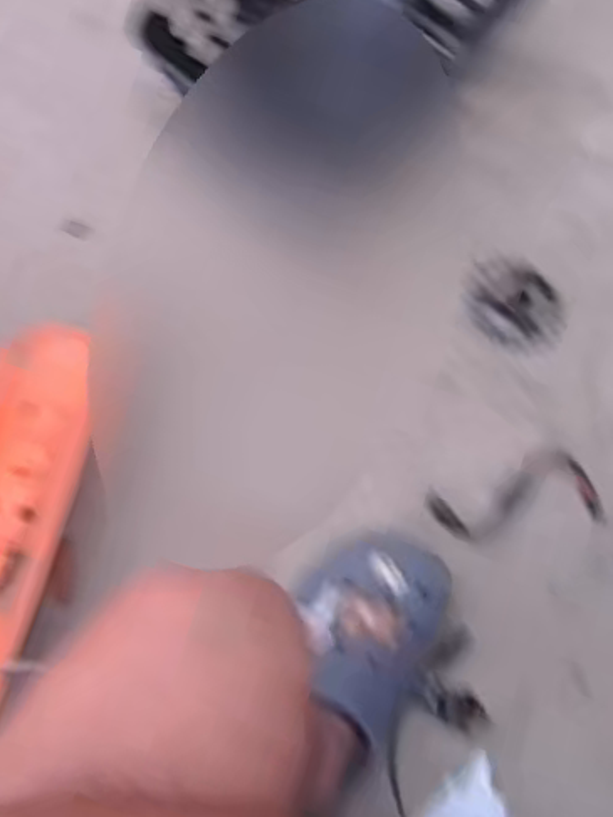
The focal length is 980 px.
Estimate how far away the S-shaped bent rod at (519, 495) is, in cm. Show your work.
Endpoints: (425, 506), (593, 481)
Real size ≈ 14.5 cm
Size in pixels = √((593 - 425)² + (506 - 481)²) = 170 px
Distance = focal length × real size / size in pixels = 980 × 14.5 / 170 = 83.6 cm
